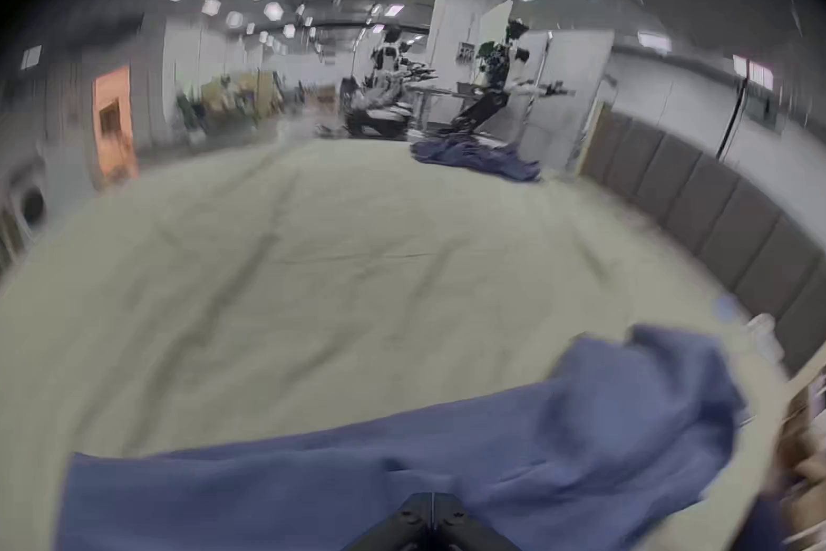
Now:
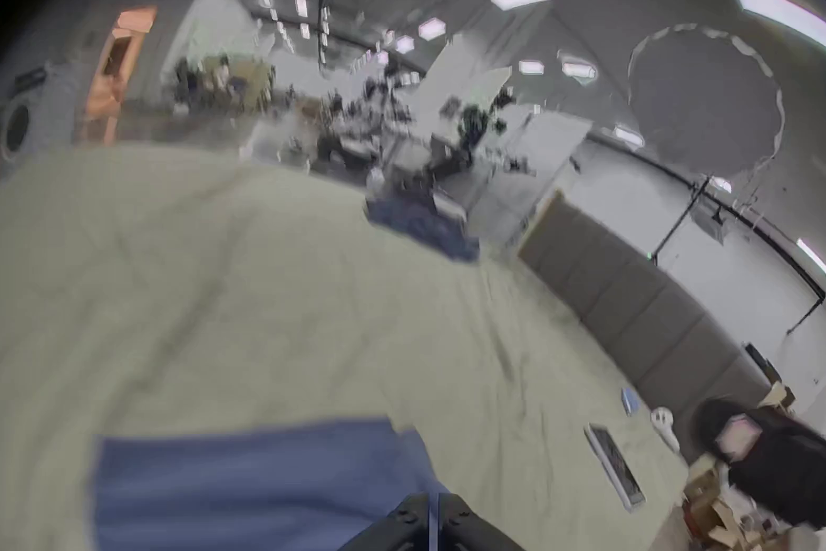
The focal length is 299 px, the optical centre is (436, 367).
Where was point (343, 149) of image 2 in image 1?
[372, 120]
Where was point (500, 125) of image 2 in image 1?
[522, 54]
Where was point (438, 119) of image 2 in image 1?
[458, 67]
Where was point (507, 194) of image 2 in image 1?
[552, 120]
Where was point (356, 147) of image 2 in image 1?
[385, 115]
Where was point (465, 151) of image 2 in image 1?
[496, 87]
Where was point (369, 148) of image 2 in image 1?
[398, 112]
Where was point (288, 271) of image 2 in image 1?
[343, 213]
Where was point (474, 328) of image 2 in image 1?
[555, 238]
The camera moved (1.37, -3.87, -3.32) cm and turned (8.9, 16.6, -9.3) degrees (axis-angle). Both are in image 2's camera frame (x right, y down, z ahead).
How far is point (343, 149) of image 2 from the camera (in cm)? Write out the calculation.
In image 1: (372, 120)
Lens distortion: too large to triangulate
Depth by eye ≈ 297.4 cm
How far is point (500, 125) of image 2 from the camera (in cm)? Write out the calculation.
In image 1: (522, 54)
Lens distortion: too large to triangulate
Depth by eye ≈ 187.1 cm
